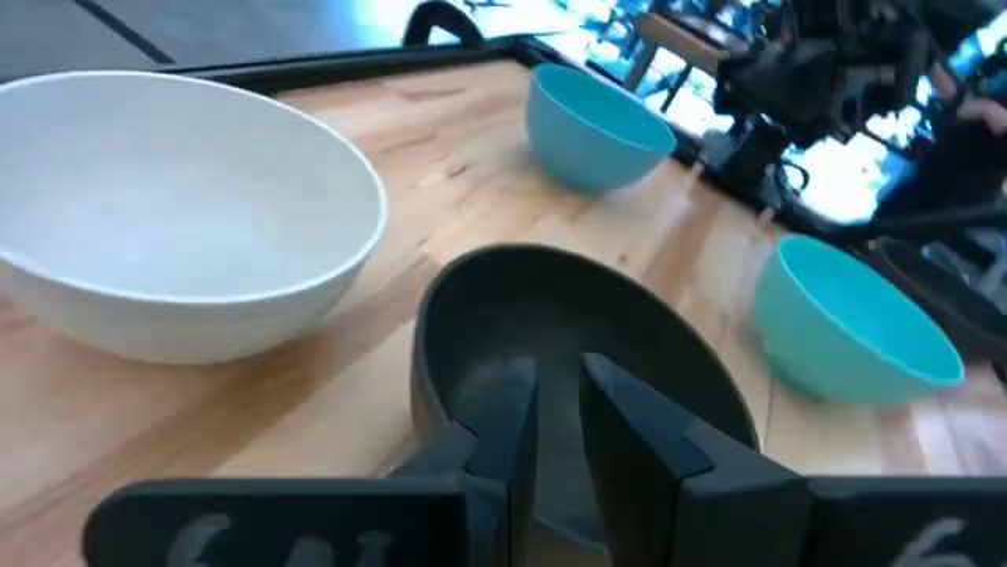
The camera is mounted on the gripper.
Q1. How wide does the blue bowl at column 603, row 140 measure? Reply in plain English.
A1. 12.5 centimetres or so.

Q2. The black bowl at column 526, row 300 and the blue bowl at column 603, row 140: distance? Reply in plain English.
A2. Approximately 22.0 centimetres.

Q3. Please identify which of the white bowl at column 194, row 205 and the blue bowl at column 603, row 140 is nearest the camera. Reply in plain English.
A3. The white bowl is in front.

